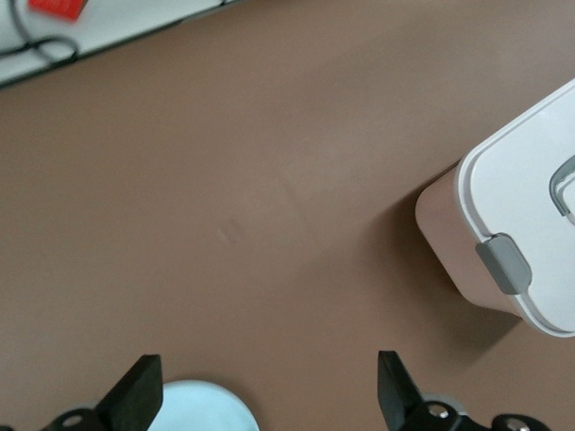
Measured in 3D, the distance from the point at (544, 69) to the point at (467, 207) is 443 mm.
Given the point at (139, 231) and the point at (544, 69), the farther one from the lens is the point at (544, 69).
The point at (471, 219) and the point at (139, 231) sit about 387 mm from each other.
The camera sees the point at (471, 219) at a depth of 384 mm.
